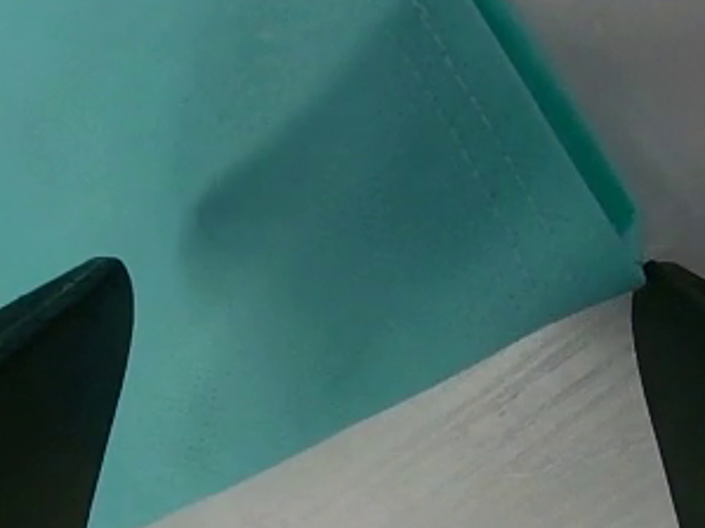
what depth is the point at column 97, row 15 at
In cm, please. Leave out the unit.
16.1
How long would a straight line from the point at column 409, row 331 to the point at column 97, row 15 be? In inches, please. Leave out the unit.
3.1
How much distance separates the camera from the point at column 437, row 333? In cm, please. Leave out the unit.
16.6
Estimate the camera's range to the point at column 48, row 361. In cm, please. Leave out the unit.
11.8
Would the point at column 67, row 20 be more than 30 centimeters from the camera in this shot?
nope
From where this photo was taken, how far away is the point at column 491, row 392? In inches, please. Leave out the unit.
6.6
